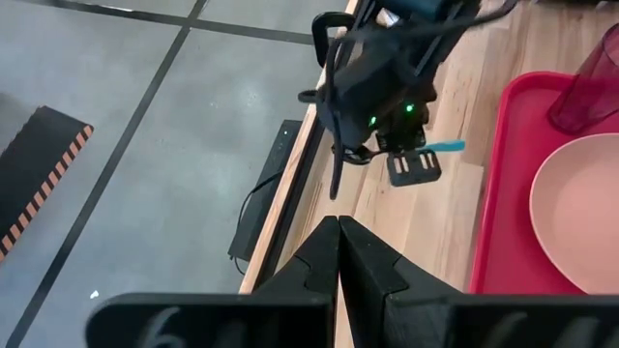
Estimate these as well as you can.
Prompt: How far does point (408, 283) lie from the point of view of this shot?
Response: Point (408, 283) sits about 62 millimeters away.

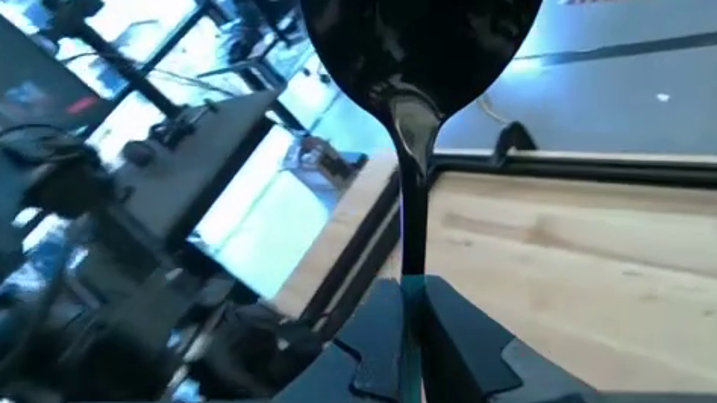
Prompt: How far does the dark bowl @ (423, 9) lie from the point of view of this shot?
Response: The dark bowl @ (423, 9) sits about 98 millimeters away.

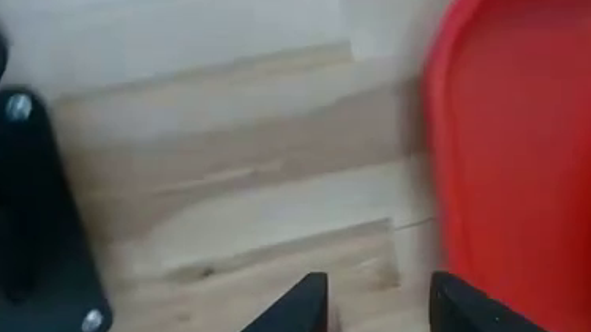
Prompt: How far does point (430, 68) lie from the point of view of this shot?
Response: Point (430, 68) sits about 259 millimeters away.

